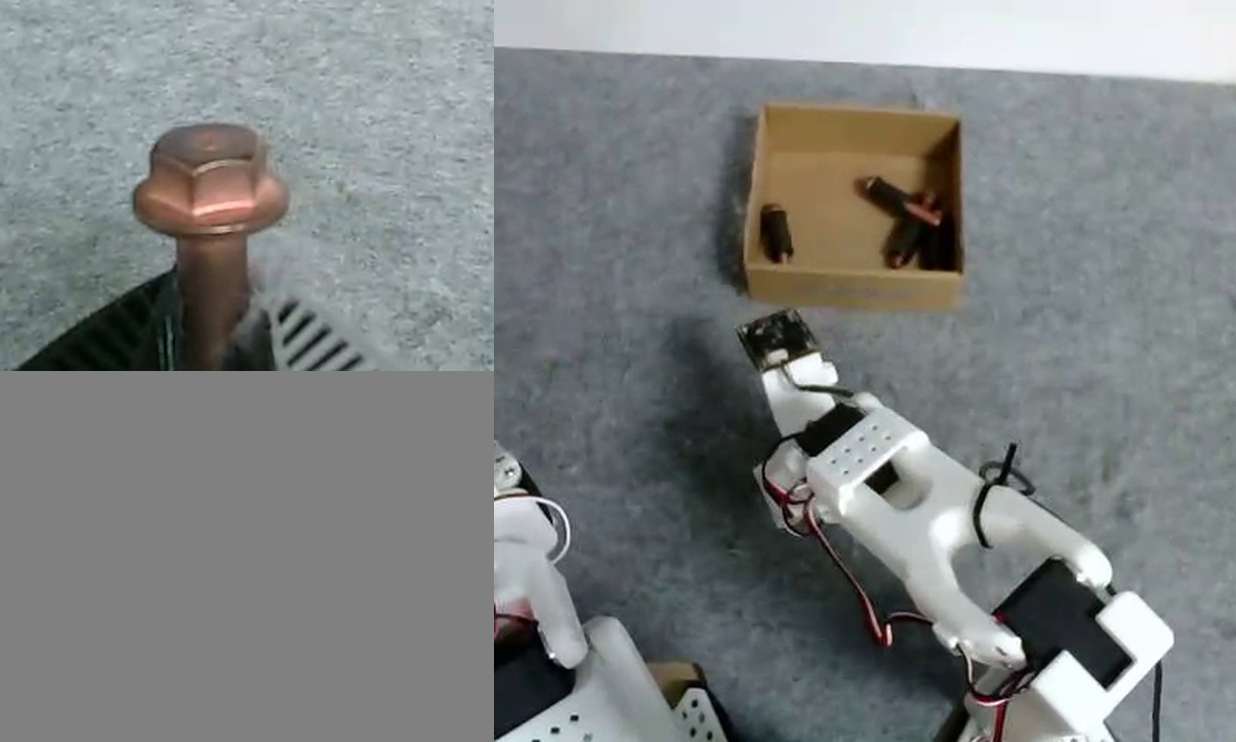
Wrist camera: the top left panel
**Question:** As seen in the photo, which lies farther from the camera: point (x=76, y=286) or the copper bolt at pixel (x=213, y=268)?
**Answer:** point (x=76, y=286)

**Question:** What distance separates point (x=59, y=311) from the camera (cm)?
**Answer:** about 27.5 centimeters

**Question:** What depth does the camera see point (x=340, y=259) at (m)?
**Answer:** about 0.279 meters

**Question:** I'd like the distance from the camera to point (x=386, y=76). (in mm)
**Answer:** about 340 millimeters

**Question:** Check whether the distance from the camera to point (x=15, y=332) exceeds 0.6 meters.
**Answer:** no

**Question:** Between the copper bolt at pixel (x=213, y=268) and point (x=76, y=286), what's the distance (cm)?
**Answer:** about 18.1 centimeters

